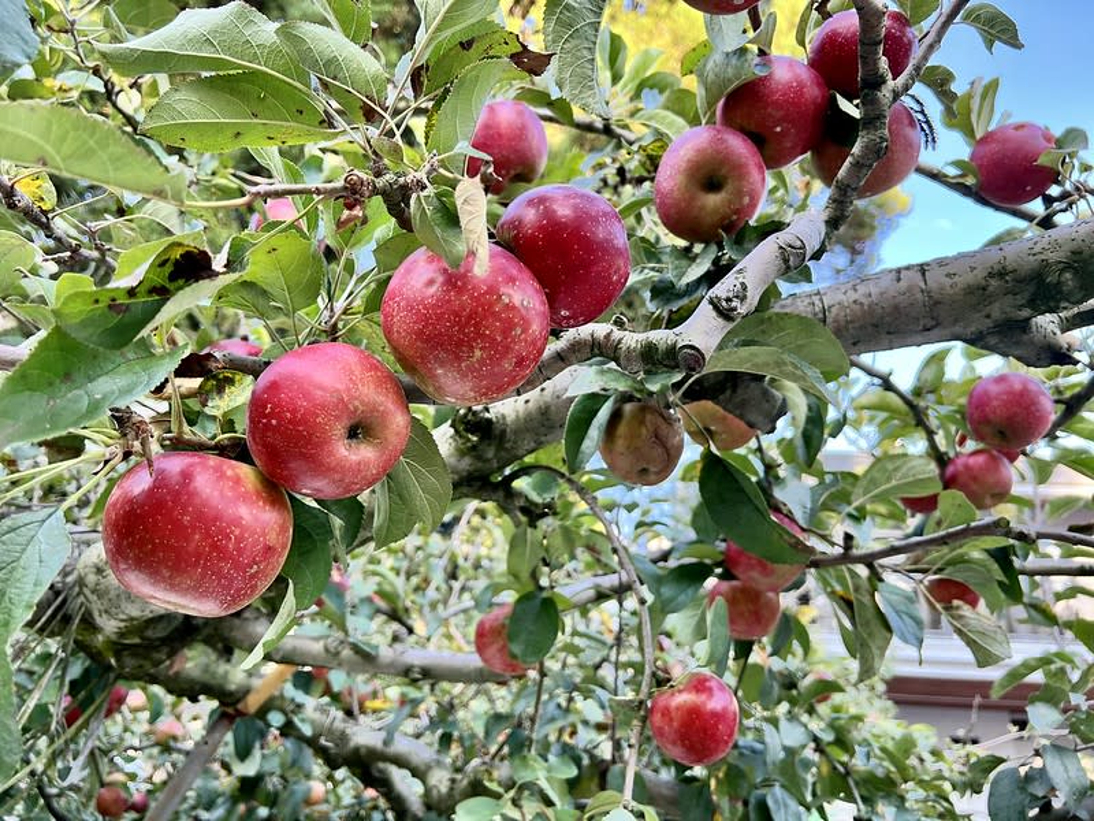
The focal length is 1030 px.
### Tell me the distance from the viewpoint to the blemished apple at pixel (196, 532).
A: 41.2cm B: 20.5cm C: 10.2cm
A

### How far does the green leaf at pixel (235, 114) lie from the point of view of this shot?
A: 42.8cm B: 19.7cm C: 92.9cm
A

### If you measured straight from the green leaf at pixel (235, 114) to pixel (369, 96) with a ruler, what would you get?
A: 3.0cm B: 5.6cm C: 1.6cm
B

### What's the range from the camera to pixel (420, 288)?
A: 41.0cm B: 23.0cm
A

